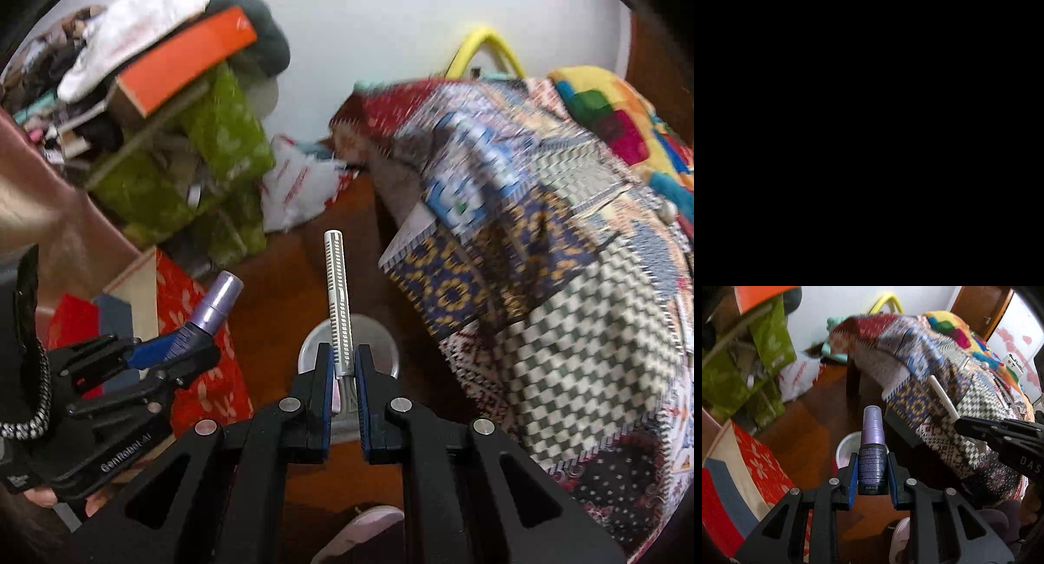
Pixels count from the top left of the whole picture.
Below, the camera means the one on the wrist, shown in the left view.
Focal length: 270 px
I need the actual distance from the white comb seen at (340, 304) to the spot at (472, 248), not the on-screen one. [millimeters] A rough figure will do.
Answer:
Approx. 227 mm.
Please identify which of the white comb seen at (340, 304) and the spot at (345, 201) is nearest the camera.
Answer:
The white comb seen at (340, 304).
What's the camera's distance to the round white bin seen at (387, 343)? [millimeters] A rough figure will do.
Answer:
Approx. 480 mm.
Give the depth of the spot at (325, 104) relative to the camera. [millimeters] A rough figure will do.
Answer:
Approx. 876 mm.
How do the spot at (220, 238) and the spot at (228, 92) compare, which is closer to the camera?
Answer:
The spot at (228, 92).
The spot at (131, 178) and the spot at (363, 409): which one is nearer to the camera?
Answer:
The spot at (363, 409).
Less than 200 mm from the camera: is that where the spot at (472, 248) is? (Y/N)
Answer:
N.
